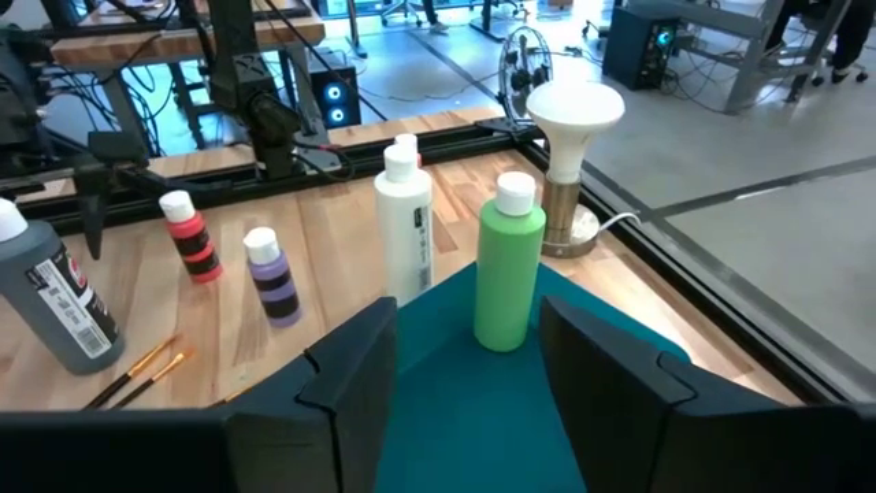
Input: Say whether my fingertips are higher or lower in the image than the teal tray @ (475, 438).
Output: In the image, the fingertips appear higher than the teal tray @ (475, 438).
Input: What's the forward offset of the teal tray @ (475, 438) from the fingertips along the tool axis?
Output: The teal tray is 6.7 in ahead.
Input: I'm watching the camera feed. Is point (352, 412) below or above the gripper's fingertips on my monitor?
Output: In the image, point (352, 412) is below the gripper's fingertips.
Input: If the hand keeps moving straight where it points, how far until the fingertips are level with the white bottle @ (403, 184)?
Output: The white bottle @ (403, 184) is 10.6 in ahead.
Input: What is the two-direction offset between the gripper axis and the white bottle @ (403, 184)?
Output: The in-plane displacement from the gripper axis to the white bottle @ (403, 184) amounts to 1.5 in left and 1.2 in down.
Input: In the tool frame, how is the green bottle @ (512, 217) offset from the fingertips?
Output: You'd move 1.8 in right, 1.6 in down and 8.5 in forward.
